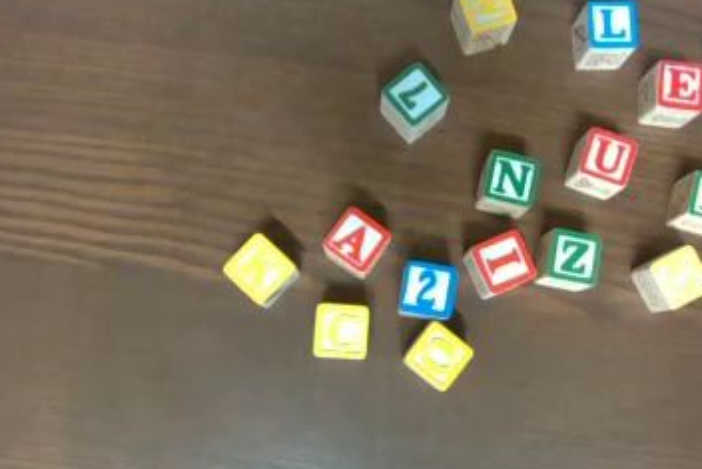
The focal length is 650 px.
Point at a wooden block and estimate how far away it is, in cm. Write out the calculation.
Location: (483, 12)
Opposite edges: (452, 24), (513, 5)
Apparent size = sqrt((513 - 452)**2 + (24 - 5)**2) = 64 px
Actual size ~ 3.8 cm
Distance = focal length * actual size / apparent size = 650 * 3.8 / 64 = 38.6 cm
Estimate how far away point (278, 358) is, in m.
0.39
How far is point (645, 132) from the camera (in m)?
0.42
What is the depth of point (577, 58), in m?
0.41
